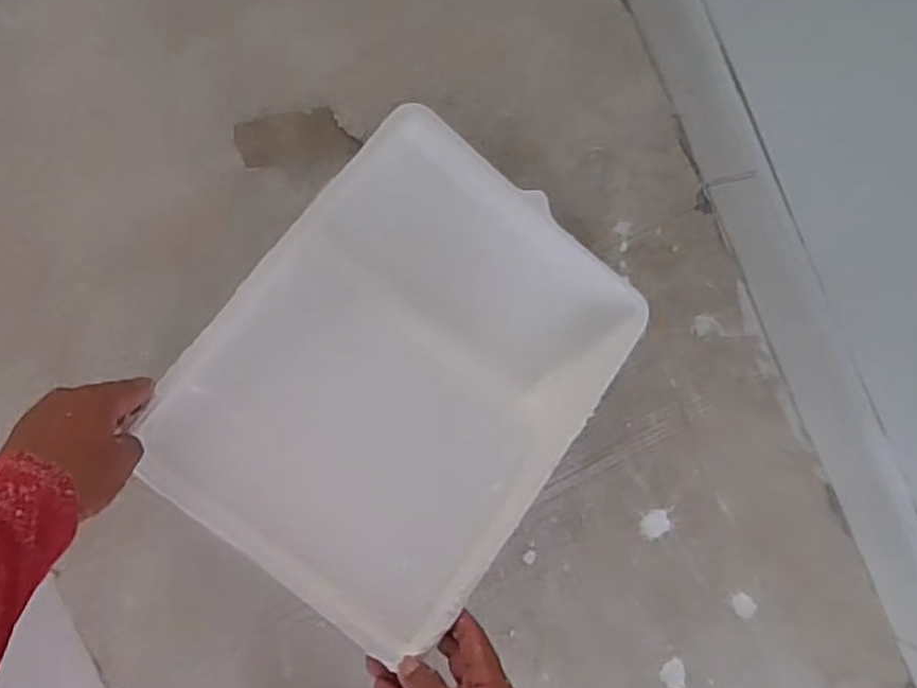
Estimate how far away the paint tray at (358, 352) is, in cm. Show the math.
Endpoints: (543, 192), (257, 566)
True span: about 37.0 cm
Apparent span = sqrt((543 - 257)^2 + (566 - 192)^2) = 471 px
Focal length: about 700 px
Depth = focal length * true span / apparent span = 700 * 37.0 / 471 = 55.0 cm
